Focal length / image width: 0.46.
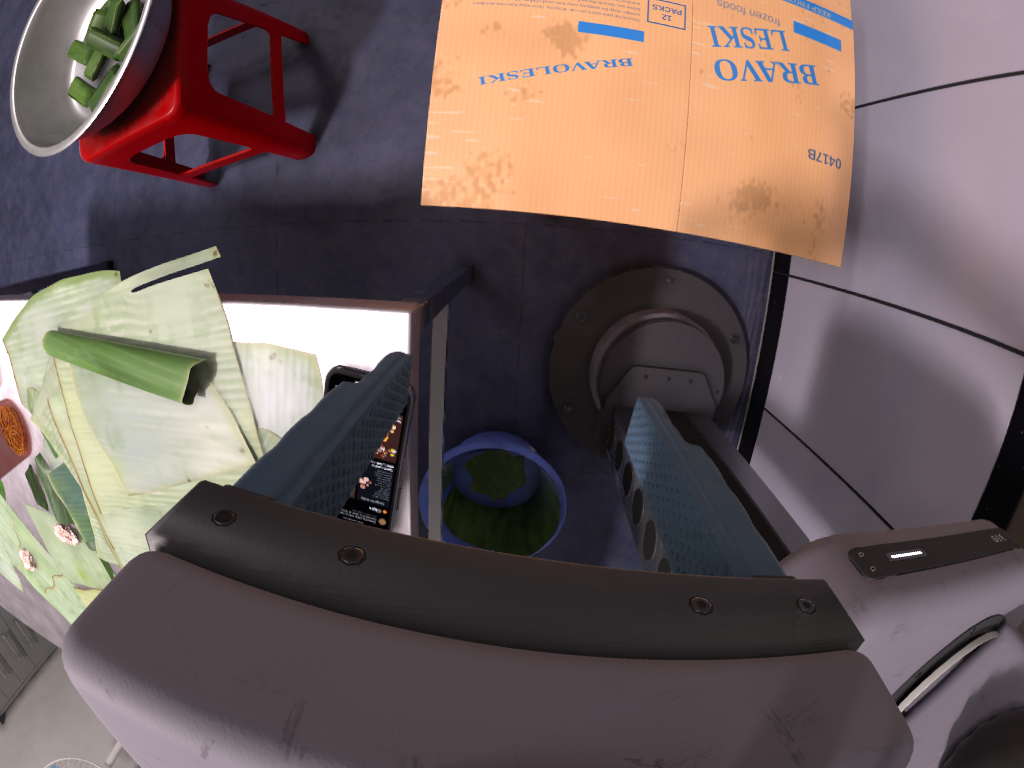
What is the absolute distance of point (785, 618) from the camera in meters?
0.07

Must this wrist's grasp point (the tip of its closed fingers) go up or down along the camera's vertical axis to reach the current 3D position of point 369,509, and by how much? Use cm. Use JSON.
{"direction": "down", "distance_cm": 9.9}

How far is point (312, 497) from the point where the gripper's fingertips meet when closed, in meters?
0.12

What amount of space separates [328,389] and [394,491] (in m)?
0.10

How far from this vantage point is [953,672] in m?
0.18

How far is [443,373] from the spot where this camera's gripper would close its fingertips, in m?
0.57

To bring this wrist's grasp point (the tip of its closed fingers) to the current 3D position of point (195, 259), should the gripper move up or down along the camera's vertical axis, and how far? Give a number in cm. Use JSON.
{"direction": "up", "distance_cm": 11.7}

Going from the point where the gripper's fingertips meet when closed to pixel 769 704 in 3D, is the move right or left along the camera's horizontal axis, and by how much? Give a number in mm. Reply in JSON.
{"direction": "right", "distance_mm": 32}

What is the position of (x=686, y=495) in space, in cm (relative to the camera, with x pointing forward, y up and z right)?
(13.2, -3.3, 5.2)

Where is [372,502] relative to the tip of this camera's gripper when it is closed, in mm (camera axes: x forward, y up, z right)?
(165, -92, -121)

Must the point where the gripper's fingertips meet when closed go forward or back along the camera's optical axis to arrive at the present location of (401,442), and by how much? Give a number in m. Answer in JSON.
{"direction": "forward", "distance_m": 0.145}

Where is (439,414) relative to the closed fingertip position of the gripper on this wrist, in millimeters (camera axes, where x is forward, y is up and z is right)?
(580, -44, -127)

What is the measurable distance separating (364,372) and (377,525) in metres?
0.14

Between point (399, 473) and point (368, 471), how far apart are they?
26 mm

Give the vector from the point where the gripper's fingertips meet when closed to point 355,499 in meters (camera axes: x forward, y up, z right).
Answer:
(0.165, -0.090, -0.136)

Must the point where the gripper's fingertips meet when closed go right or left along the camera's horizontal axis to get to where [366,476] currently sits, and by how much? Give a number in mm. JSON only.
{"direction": "left", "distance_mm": 122}

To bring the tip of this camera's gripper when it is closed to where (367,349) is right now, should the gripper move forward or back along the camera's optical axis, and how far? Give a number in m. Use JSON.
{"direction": "forward", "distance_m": 0.133}

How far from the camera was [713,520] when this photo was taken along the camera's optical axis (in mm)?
117

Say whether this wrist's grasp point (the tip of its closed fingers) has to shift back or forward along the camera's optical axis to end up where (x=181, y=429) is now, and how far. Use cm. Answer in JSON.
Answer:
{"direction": "forward", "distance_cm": 15.8}

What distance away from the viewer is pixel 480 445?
984 mm
